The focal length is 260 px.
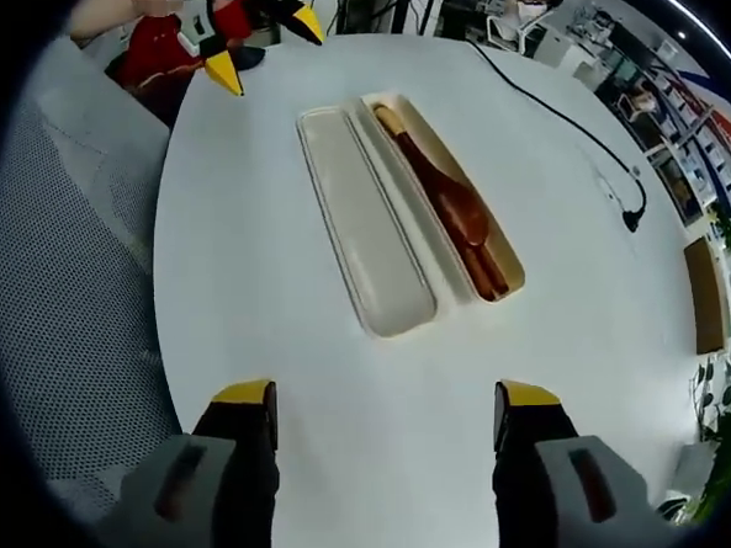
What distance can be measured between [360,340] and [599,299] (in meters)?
0.257

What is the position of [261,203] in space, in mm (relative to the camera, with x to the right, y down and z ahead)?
(-87, -58, 200)

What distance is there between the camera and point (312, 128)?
0.235m

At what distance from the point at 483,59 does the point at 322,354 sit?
2.021ft

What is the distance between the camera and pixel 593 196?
250 millimetres

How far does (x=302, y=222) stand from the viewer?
0.646 ft

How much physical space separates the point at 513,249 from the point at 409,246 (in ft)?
0.269

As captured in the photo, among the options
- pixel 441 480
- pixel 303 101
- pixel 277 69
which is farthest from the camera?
pixel 277 69

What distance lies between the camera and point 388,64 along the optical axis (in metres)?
0.304

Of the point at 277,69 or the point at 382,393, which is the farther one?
the point at 277,69

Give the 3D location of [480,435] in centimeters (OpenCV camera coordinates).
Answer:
(8.2, 11.9, 15.0)

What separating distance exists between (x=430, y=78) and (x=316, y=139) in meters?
0.226

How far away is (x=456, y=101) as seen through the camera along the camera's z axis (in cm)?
27.9

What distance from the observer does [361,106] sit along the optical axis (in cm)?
25.4

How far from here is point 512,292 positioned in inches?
6.60

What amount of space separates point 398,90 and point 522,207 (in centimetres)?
21.3

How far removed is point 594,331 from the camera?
18.2 cm

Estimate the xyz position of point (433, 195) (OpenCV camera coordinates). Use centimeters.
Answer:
(5.4, -6.4, 19.8)

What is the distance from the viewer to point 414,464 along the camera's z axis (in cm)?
14.1

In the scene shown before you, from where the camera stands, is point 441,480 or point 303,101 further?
point 303,101

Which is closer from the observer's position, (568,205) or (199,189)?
(199,189)

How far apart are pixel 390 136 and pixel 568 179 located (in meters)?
0.250

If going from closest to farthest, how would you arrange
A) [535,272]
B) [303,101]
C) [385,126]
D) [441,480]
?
[441,480], [535,272], [385,126], [303,101]
